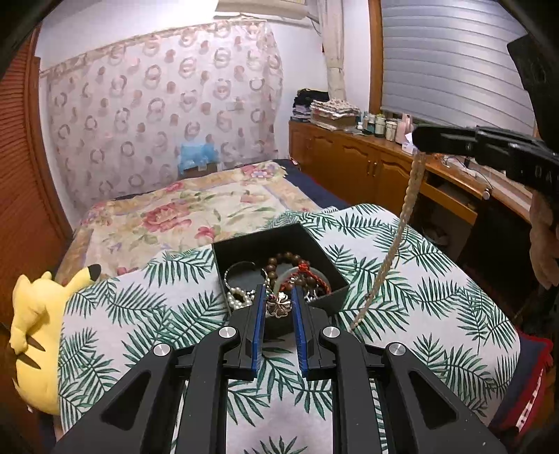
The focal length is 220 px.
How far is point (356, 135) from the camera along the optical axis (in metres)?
1.453

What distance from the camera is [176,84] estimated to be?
136.4 centimetres

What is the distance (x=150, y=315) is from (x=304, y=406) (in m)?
0.224

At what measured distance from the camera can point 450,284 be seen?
0.900ft

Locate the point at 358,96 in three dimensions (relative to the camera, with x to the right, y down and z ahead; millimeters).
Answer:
(752, -1334, 1607)

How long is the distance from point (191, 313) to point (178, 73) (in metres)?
2.012

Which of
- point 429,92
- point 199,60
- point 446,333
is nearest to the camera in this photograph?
point 446,333

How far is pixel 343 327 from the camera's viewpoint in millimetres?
239

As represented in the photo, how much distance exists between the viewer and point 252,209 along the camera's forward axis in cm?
101.2

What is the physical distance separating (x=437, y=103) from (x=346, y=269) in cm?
167.2

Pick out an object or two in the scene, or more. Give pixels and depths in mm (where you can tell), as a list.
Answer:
- cloth [420, 297]: 263 mm
- box [256, 249]: 303 mm
- plush [34, 332]
- bed [196, 209]: 1032 mm

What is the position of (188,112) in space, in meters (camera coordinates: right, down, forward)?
(-0.817, -1.135, 1.578)

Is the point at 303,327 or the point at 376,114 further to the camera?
the point at 376,114

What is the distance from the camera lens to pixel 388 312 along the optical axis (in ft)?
0.820

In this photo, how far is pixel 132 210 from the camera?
3.401 feet

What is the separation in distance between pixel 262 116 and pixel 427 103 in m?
1.518

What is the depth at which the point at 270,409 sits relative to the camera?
163 mm

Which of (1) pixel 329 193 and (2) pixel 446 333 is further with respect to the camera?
(1) pixel 329 193
